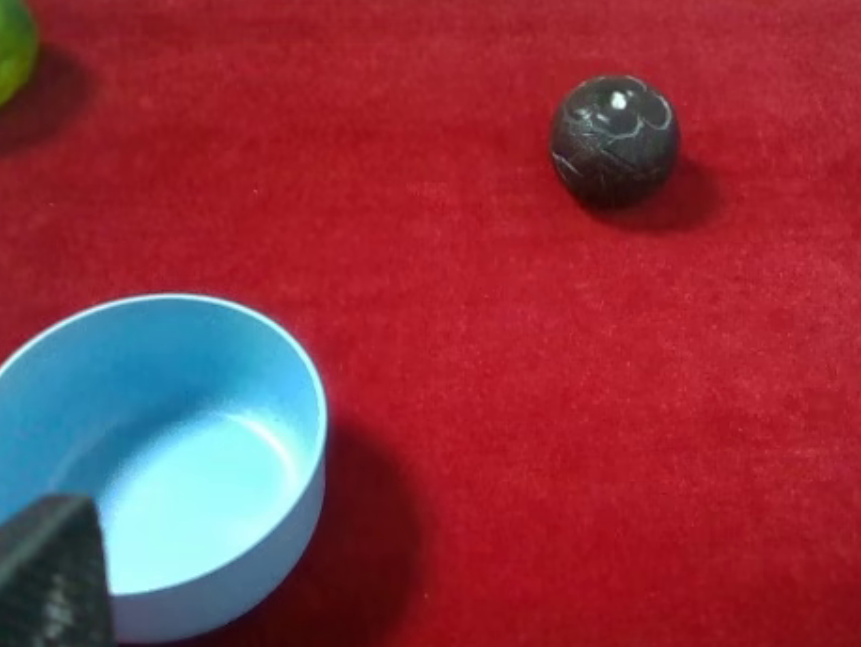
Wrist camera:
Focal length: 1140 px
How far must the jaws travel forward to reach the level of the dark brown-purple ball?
37.9 cm.
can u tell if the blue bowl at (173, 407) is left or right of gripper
Left.
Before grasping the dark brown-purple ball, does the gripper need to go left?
Nope.
